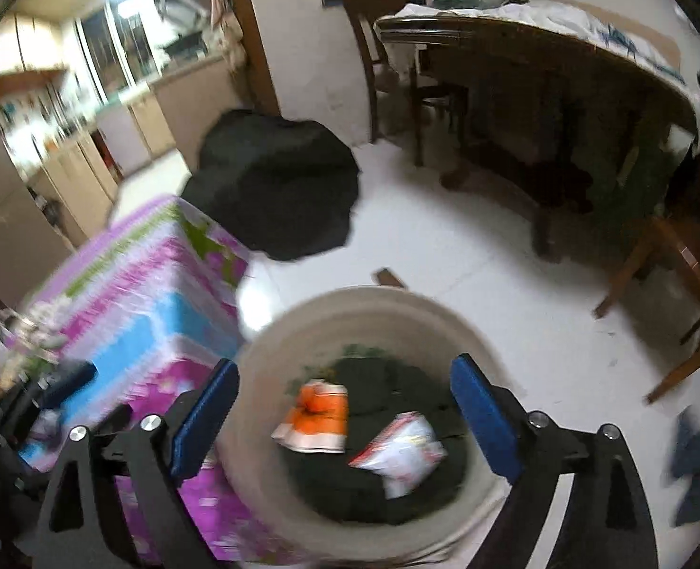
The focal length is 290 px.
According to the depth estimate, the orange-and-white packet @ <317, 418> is 11 inches from the camera.
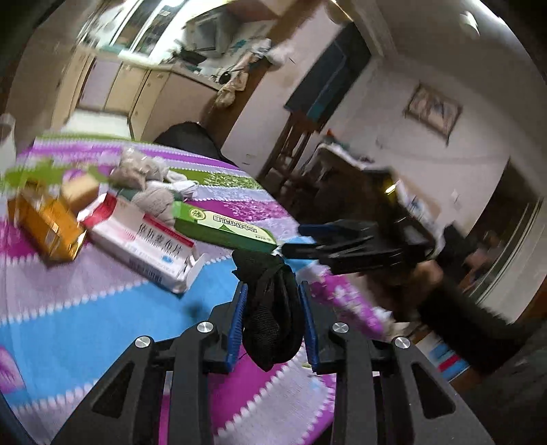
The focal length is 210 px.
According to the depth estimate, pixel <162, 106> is 46 inches from the camera.
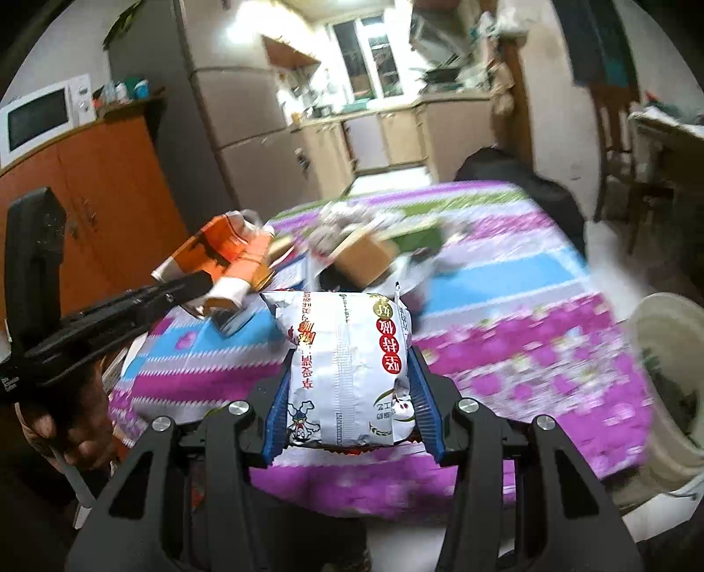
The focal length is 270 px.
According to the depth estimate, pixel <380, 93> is 108 inches from the camera.
